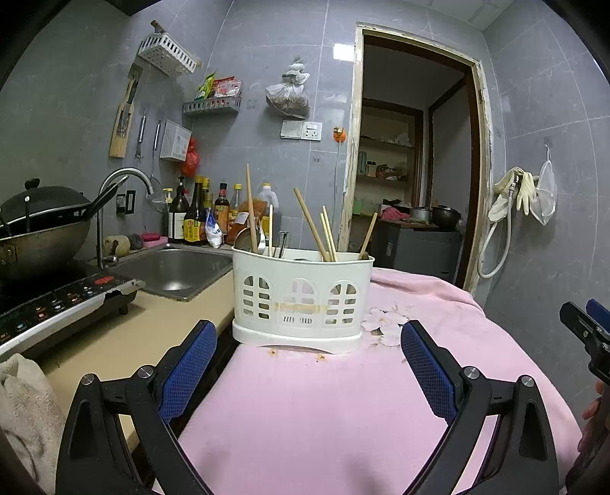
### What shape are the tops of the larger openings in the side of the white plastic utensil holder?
The tops of the larger openings are arched.

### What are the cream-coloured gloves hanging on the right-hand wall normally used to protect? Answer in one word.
Hands

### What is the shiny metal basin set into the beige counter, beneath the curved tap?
It is a kitchen sink.

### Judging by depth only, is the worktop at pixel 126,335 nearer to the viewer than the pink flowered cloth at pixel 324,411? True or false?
false

